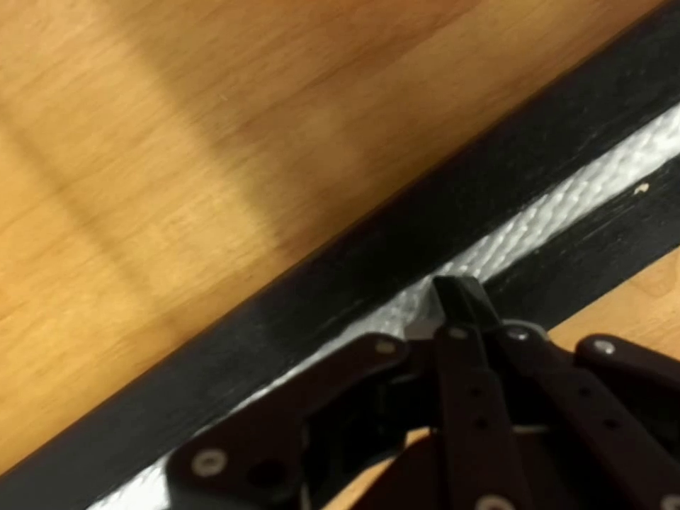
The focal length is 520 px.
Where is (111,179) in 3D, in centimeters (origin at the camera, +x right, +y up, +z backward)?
(-9.5, 3.1, -22.2)

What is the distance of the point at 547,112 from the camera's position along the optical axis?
156mm

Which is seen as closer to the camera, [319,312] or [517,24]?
[319,312]

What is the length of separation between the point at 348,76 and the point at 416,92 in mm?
28

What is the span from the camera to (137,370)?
241 millimetres

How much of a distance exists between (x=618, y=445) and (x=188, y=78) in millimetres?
196

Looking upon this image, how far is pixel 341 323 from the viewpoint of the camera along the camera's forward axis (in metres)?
0.174

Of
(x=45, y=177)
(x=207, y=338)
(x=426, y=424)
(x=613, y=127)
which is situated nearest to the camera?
(x=426, y=424)

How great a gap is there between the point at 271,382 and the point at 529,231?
10.0cm

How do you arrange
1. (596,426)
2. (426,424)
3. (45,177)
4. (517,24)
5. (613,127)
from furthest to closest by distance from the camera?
(45,177) → (517,24) → (613,127) → (426,424) → (596,426)

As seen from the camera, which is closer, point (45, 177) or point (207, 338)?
point (207, 338)

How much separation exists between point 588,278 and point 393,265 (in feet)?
0.211

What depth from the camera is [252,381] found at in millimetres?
180

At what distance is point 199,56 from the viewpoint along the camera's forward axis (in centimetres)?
20.9

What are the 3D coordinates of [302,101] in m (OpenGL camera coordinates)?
(-0.015, 0.062, -0.212)

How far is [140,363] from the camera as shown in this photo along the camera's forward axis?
9.46 inches

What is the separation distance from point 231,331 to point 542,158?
116mm

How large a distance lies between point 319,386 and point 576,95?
11.8cm

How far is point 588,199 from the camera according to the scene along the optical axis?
16.1cm

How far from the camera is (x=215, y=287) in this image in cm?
23.1

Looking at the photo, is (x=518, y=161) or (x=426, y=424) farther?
(x=518, y=161)

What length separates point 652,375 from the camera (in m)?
0.106

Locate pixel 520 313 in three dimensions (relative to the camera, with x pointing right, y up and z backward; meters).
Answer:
(0.061, -0.020, -0.171)
